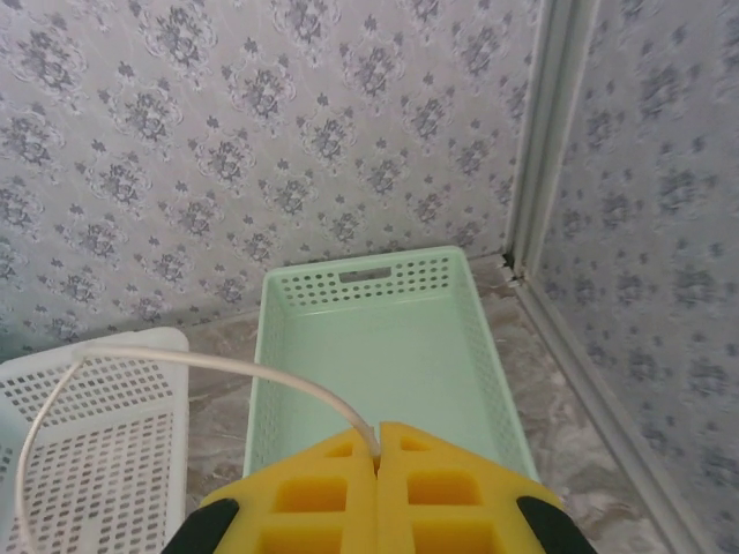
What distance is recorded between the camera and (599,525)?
0.419 meters

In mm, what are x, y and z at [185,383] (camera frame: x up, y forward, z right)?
(-106, 448, -185)

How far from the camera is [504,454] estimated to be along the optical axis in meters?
0.449

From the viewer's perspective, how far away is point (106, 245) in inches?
20.96

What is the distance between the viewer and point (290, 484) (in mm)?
70

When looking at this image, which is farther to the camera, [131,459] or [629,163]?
[131,459]

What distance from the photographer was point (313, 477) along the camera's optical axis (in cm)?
7.1

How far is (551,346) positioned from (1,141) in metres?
0.644

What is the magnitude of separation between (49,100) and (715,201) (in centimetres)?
58.5

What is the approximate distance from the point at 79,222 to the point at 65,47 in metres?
0.191

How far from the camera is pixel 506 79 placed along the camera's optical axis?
1.651 ft

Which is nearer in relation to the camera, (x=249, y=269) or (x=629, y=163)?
(x=629, y=163)

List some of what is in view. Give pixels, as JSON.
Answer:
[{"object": "white cable", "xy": [210, 361]}]

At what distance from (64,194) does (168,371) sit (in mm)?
223

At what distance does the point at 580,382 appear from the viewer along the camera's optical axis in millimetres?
540

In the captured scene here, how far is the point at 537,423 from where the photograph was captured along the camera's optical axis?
49.4 cm

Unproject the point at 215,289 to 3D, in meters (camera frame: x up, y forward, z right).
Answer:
(-0.016, 0.620, -0.214)
